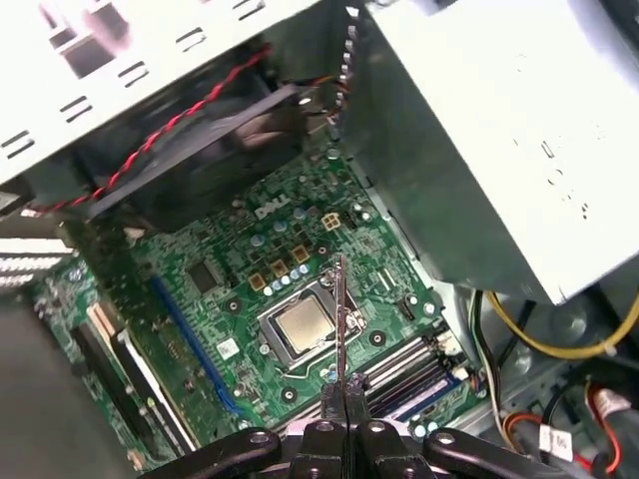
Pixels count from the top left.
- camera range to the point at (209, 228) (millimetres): 286
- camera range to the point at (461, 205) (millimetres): 173
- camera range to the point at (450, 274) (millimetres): 248
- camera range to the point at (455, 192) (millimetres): 172
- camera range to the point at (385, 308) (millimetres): 289
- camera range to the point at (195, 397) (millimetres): 236
